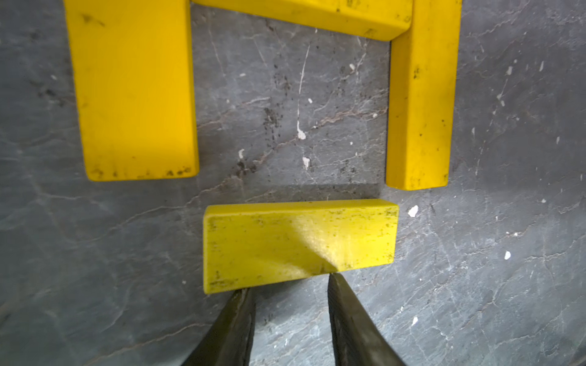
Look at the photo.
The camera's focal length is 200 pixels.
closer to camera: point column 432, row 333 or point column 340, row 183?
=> point column 340, row 183
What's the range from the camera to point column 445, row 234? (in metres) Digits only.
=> 0.135
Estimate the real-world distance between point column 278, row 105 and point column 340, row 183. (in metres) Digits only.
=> 0.047
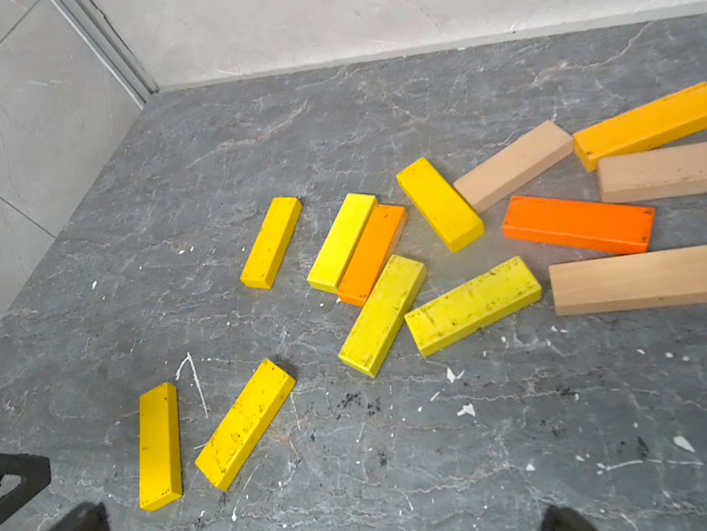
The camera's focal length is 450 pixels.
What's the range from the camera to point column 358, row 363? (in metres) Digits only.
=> 0.324
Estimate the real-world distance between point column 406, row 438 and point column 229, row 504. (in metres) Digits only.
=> 0.137
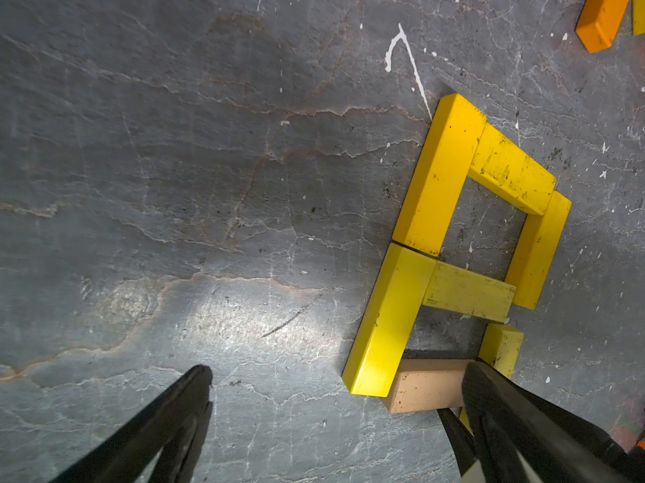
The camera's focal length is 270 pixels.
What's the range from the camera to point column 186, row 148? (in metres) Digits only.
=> 0.125
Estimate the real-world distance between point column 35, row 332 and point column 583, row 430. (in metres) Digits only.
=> 0.258
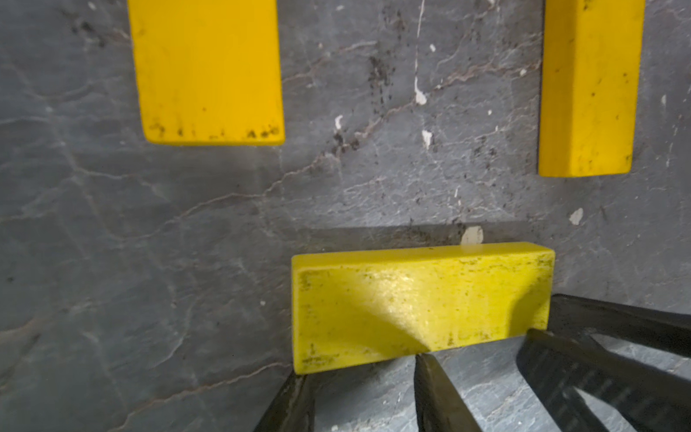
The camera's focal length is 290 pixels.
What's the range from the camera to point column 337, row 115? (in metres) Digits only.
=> 0.088
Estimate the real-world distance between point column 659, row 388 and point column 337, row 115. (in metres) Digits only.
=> 0.100
